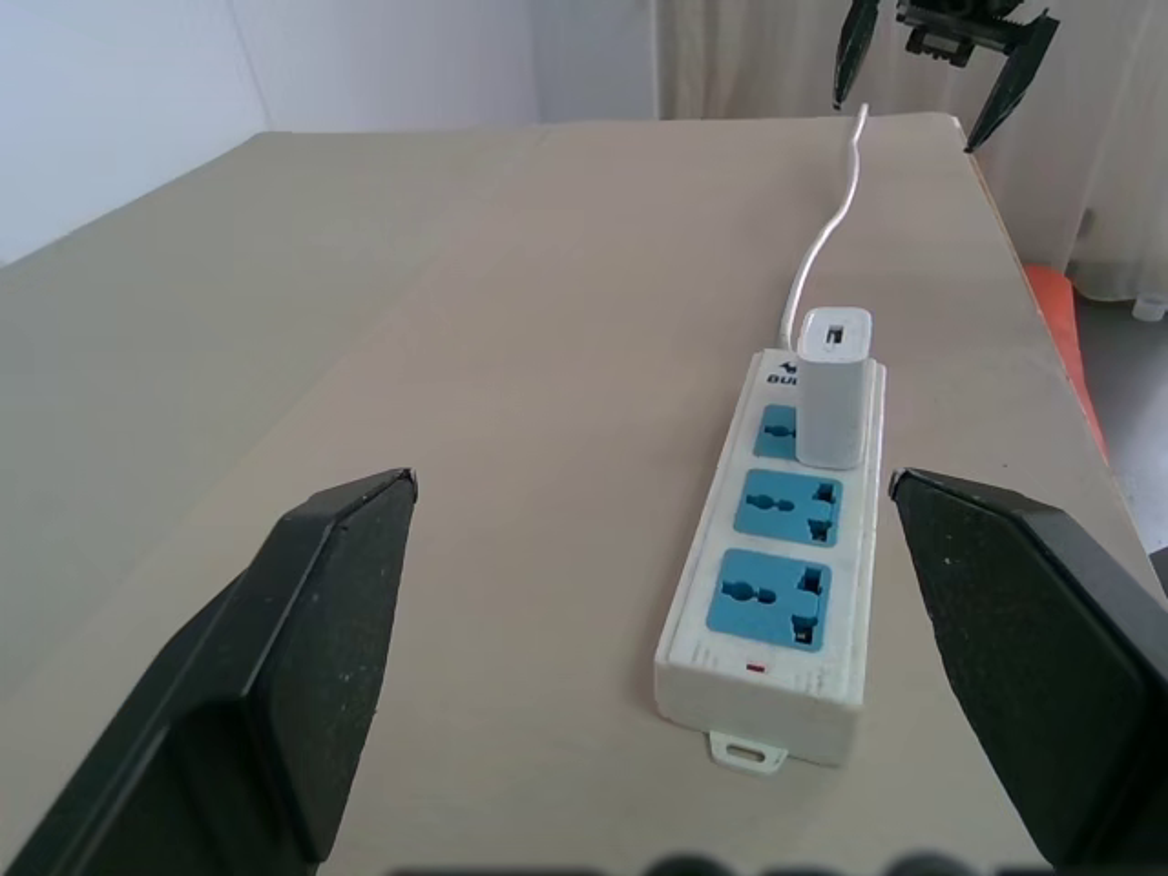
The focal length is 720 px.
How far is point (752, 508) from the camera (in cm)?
24.0
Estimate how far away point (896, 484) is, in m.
0.105
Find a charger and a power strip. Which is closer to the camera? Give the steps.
Charger: pixel (836, 333), depth ≈ 25.2 cm
Power strip: pixel (760, 665), depth ≈ 19.7 cm
Depths: 19.7 < 25.2
Closer to the camera: power strip
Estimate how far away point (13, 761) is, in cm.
24.2
